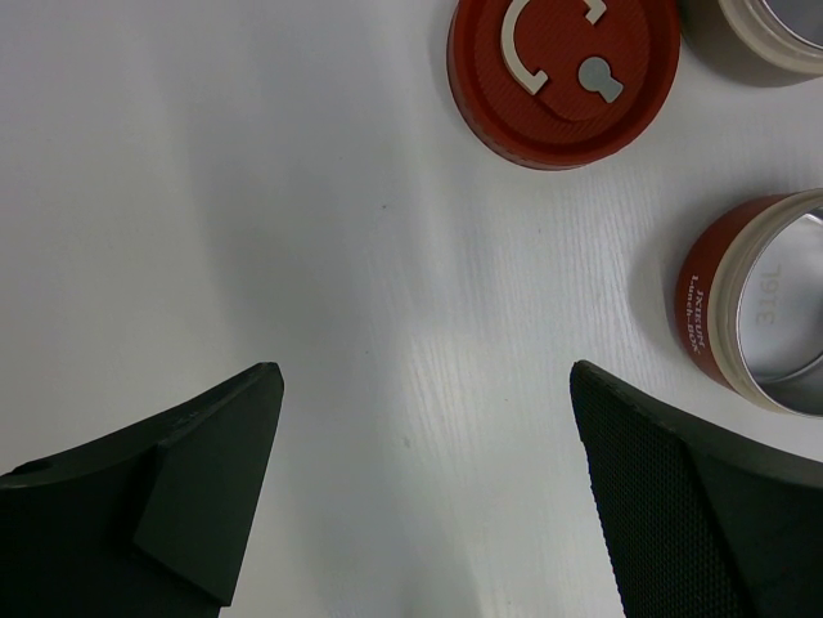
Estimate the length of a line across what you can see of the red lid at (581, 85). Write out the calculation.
True span ≈ 11.2 cm
Edge pixels: (450, 85), (671, 85)
Apparent span = 671 − 450 = 221 px
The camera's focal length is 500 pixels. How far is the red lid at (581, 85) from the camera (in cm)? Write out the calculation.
Distance = focal length × true span ÷ apparent span = 500 × 11.2 ÷ 221 = 25.3 cm
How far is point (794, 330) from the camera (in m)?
0.29
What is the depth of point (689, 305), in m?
0.27
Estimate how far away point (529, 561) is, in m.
0.31
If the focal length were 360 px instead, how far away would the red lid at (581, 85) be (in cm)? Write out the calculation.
Distance = focal length × true span ÷ apparent span = 360 × 11.2 ÷ 221 = 18.2 cm
